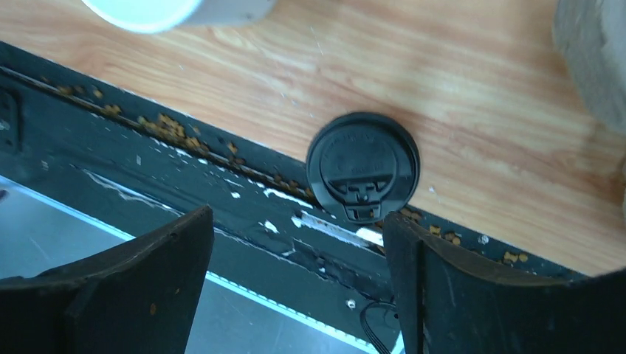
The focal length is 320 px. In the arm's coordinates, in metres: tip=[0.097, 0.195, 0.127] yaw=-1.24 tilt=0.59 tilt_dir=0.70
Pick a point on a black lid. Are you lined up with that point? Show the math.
Black lid: at (362, 156)
Going straight down, the gripper lands at: (335, 155)
Gap right in the image ~ 0.021 m
Gap up in the image ~ 0.001 m
Image right, in the arm's axes = (cos(yaw), sin(yaw)) = (cos(-1.24), sin(-1.24)) = (0.325, -0.946)
Image up, in the arm's axes = (-sin(yaw), cos(yaw)) = (0.946, 0.325)
Move = gap right * image right + gap up * image up = 0.021 * (0.325, -0.946) + 0.001 * (0.946, 0.325) = (0.008, -0.020) m
Goal = tip + move = (0.097, 0.195) + (0.008, -0.020) = (0.105, 0.175) m
Length of the move = sqrt(0.008**2 + (-0.020)**2) = 0.022 m
Lined up (within 0.02 m)? 0.022 >= 0.02, so no
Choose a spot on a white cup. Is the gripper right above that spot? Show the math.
White cup: at (144, 16)
Going straight down, the gripper lands at: (335, 155)
Gap right in the image ~ -0.075 m
Gap up in the image ~ 0.089 m
Image right, in the arm's axes = (cos(yaw), sin(yaw)) = (cos(-1.24), sin(-1.24)) = (0.325, -0.946)
Image up, in the arm's axes = (-sin(yaw), cos(yaw)) = (0.946, 0.325)
Move = gap right * image right + gap up * image up = -0.075 * (0.325, -0.946) + 0.089 * (0.946, 0.325) = (0.060, 0.100) m
Goal = tip + move = (0.097, 0.195) + (0.060, 0.100) = (0.157, 0.295) m
Length of the move = sqrt(0.060**2 + 0.100**2) = 0.117 m
Lined up (within 0.02 m)? 0.117 >= 0.02, so no
